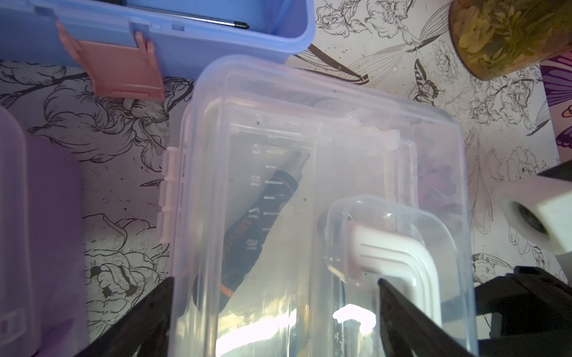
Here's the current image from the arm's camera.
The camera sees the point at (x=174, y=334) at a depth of 0.088m.
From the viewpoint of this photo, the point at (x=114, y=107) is 0.161m away.
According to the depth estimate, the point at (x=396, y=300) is 0.082m from the camera.
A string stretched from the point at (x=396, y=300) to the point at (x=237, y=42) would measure 0.155m.
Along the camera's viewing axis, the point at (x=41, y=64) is 0.147m out.
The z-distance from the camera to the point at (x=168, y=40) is 0.128m.
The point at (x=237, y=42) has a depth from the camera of 0.131m.
